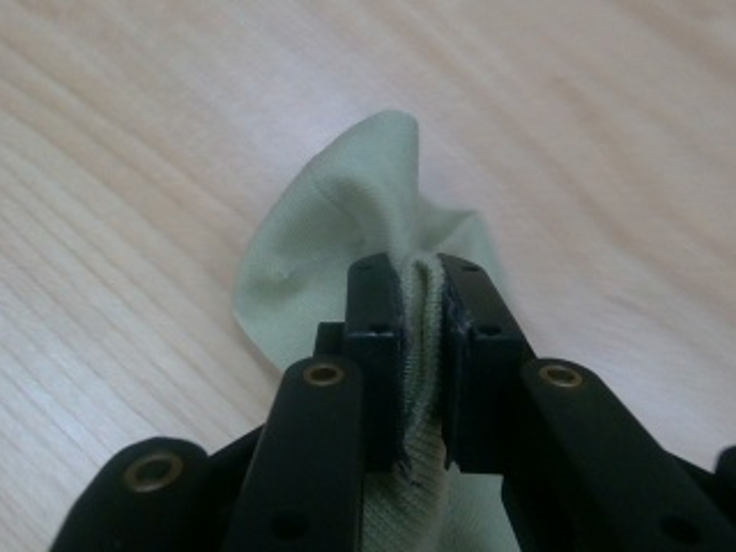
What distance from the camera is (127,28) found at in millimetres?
145

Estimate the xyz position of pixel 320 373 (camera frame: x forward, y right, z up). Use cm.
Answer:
(7.0, -0.7, -1.4)

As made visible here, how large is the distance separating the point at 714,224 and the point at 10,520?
0.647 feet

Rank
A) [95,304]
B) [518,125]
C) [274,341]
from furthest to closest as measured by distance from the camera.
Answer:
[518,125] > [95,304] > [274,341]

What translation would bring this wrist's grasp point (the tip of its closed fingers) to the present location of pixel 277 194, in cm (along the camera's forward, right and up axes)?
(2.4, -3.2, 2.9)

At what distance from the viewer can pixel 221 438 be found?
119 mm

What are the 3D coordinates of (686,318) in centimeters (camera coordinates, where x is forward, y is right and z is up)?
(13.7, 8.7, -1.2)

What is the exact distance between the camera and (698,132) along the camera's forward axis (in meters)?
0.152

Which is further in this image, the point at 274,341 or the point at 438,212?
the point at 438,212

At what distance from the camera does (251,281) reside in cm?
10.0

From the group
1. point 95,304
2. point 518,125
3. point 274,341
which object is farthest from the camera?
point 518,125

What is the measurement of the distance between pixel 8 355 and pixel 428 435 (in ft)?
0.344

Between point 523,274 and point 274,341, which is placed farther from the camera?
point 523,274

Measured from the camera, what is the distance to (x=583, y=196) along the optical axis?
14.4 cm

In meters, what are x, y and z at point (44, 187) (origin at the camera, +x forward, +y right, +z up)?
(0.131, -0.086, 0.024)

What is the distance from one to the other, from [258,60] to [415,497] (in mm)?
125

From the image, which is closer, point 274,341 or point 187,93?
point 274,341

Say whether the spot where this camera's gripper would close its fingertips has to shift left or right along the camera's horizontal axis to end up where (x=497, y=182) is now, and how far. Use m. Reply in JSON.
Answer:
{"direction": "right", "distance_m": 0.029}

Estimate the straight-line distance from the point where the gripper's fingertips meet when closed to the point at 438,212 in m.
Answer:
0.029

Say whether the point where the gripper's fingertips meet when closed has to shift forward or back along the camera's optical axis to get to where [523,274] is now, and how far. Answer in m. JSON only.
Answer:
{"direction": "forward", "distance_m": 0.024}

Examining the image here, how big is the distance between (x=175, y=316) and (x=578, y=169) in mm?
119

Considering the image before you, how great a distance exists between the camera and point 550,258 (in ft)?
0.453

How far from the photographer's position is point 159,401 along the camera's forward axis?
12.0cm

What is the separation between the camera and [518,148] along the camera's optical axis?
14.6 cm

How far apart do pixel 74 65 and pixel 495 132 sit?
123 mm

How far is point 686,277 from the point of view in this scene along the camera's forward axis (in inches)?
5.51
